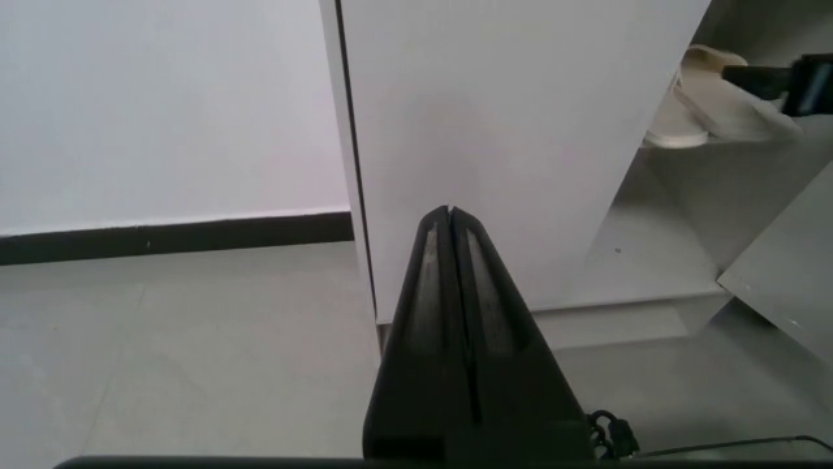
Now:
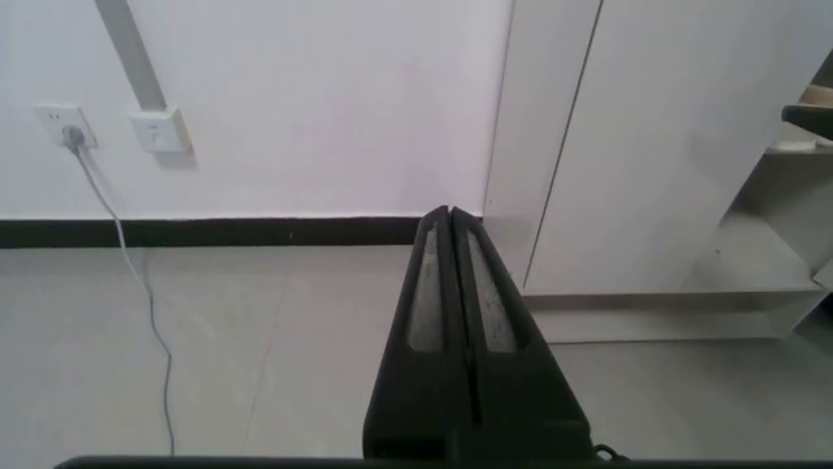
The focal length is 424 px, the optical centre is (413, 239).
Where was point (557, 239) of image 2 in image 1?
[383, 266]
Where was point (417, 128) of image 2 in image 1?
[251, 117]
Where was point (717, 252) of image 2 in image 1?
[618, 251]
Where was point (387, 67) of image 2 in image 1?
[188, 45]
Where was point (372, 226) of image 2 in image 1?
[232, 229]
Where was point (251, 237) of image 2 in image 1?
[94, 249]
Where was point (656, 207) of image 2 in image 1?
[501, 225]
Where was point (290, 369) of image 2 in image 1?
[122, 409]
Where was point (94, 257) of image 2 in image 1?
out of view
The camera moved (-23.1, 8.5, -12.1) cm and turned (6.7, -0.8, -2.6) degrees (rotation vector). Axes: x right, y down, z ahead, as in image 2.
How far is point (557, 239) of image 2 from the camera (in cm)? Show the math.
Same point in image 1: (383, 266)
Lens distortion: small
Without the rotation = (383, 266) rotated by (-6.7, 0.8, 2.6) degrees = (386, 315)
Parallax in x = 386 − 557 = -171 px
Pixels from centre = 386 − 413 = -27 px
Depth = (focal length × move right − pixels from centre × move ahead) / parallax = (424 × (-23.1) − (-27) × (-12.1)) / (-171) = (-9794.4 − 326.7) / (-171) = -10121.1 / (-171) = 59.2 cm
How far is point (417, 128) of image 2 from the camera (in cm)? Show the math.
Same point in image 1: (251, 117)
Lens distortion: small
Without the rotation = (251, 117) rotated by (-6.7, 0.8, 2.6) degrees = (266, 163)
Parallax in x = 266 − 417 = -151 px
Pixels from centre = 266 − 413 = -147 px
Depth = (focal length × move right − pixels from centre × move ahead) / parallax = (424 × (-23.1) − (-147) × (-12.1)) / (-151) = (-9794.4 − 1778.7) / (-151) = -11573.1 / (-151) = 76.6 cm
